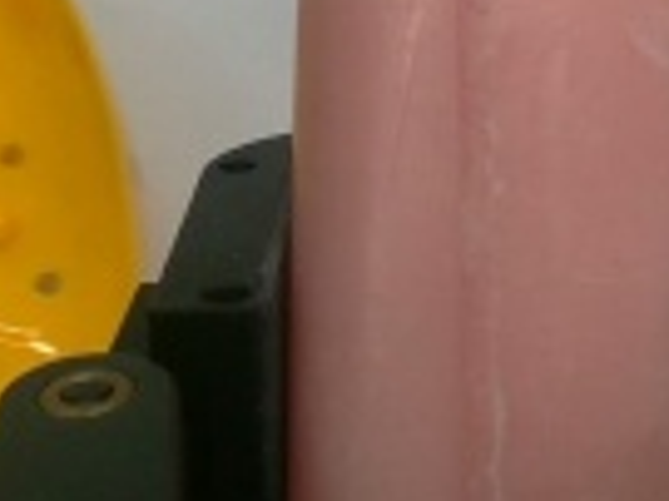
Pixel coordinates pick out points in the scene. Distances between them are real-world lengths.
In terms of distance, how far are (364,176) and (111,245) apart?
4.07 inches

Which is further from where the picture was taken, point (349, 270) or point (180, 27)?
point (180, 27)

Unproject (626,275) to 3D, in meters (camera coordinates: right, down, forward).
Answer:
(0.021, 0.002, 0.076)

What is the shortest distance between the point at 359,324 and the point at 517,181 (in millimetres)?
15

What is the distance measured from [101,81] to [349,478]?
9.0 centimetres

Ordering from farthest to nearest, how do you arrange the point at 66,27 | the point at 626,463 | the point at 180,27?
the point at 180,27 → the point at 66,27 → the point at 626,463

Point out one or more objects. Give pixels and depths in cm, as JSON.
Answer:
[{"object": "pink soap bar", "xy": [493, 329], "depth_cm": 7.4}]

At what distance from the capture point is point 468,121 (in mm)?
76

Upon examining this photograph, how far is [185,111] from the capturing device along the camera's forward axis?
0.695 ft

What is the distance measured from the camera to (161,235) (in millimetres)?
203

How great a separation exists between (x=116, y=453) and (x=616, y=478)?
34 millimetres

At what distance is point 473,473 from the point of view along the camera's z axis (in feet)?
0.240

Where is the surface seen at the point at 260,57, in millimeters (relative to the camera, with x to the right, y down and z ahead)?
(-14, -39, 216)

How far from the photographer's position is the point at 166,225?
204mm

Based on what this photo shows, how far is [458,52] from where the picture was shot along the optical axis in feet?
0.250

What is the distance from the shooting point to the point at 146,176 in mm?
207

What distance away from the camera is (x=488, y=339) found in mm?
74

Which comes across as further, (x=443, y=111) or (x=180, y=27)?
(x=180, y=27)
